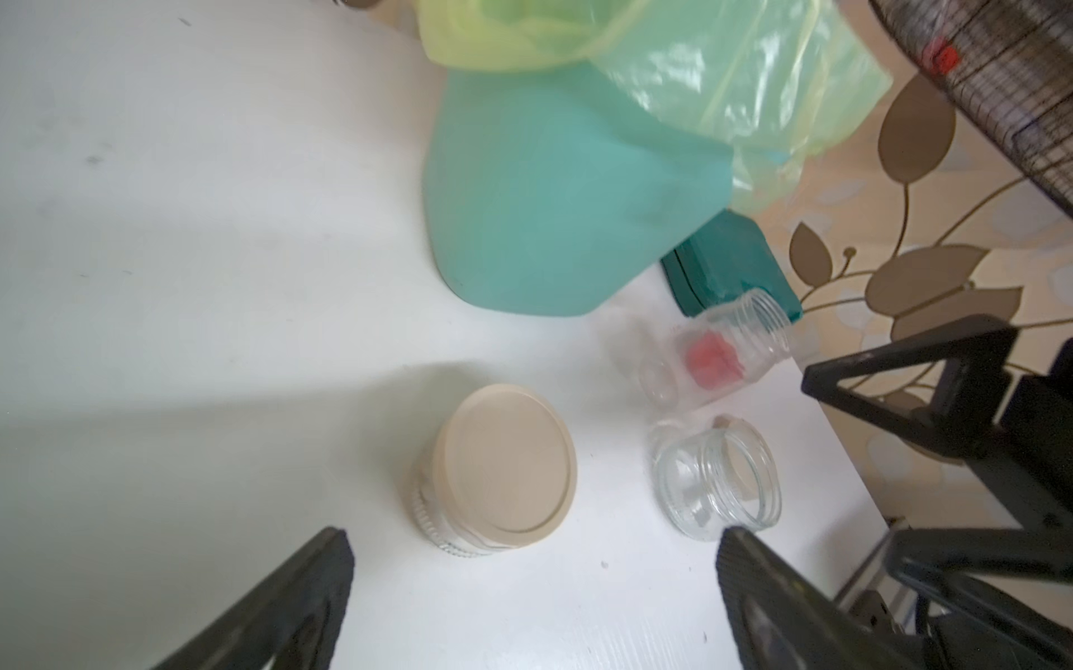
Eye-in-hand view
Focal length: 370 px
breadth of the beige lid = 7.8 cm.
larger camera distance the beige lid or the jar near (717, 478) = The jar.
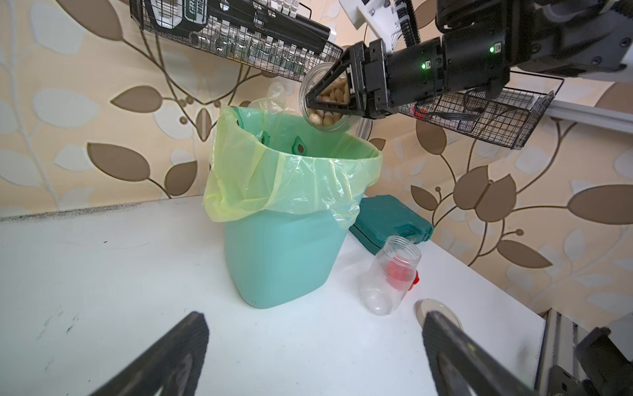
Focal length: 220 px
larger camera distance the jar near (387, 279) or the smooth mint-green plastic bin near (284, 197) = The jar.
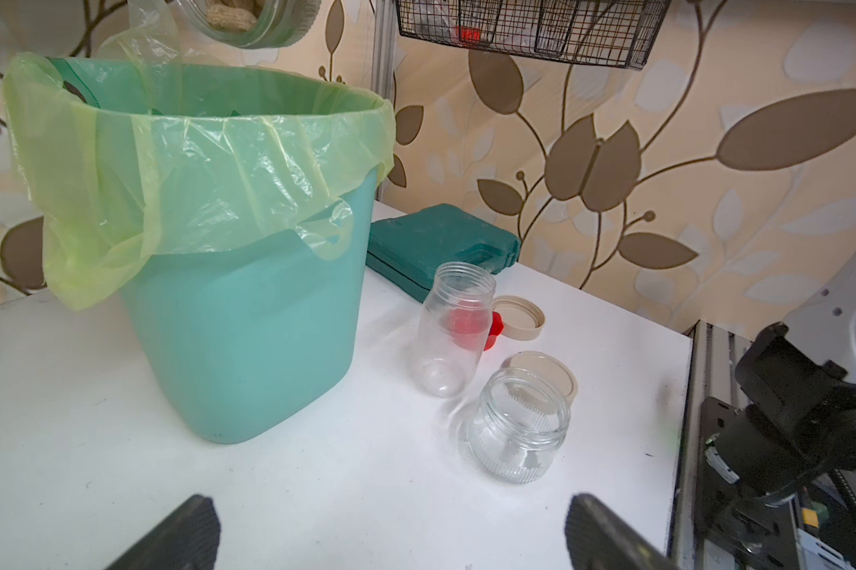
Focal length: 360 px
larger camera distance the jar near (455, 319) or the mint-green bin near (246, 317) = The jar.
